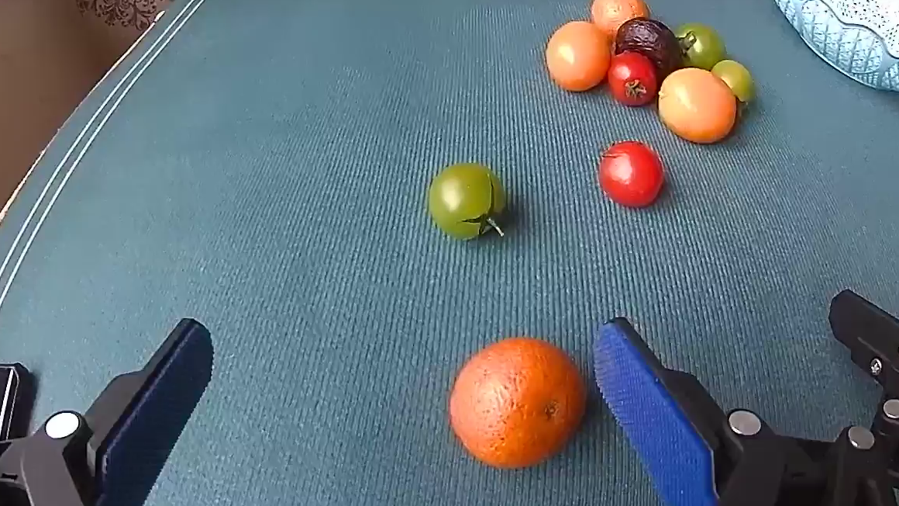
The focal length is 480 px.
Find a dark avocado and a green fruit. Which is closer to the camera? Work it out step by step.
Dark avocado: at (647, 37), depth ≈ 22.0 cm
Green fruit: at (466, 195), depth ≈ 17.7 cm
Compare the depths: 17.7 < 22.0
Closer to the camera: green fruit
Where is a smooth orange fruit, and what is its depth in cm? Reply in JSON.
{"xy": [518, 398], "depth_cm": 11.3}
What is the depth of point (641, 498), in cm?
10.9
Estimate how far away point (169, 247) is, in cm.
21.1
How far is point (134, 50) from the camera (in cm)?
38.9
